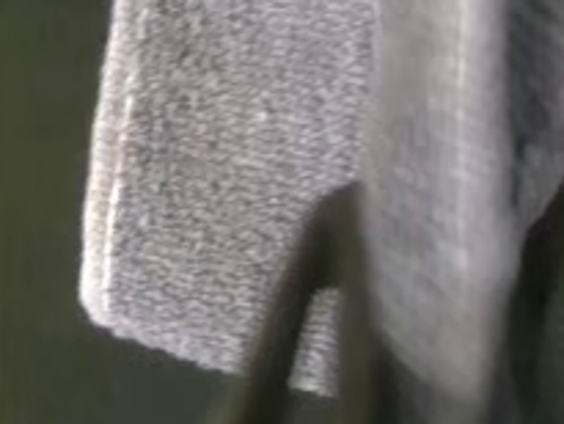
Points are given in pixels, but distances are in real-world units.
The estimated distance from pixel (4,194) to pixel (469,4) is 112 millimeters.
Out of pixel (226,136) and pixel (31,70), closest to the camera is pixel (226,136).
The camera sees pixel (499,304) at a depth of 118 millimeters.
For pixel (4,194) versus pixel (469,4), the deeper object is pixel (4,194).
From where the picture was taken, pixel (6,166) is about 188 millimeters away.
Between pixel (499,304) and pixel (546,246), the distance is 12 millimeters.
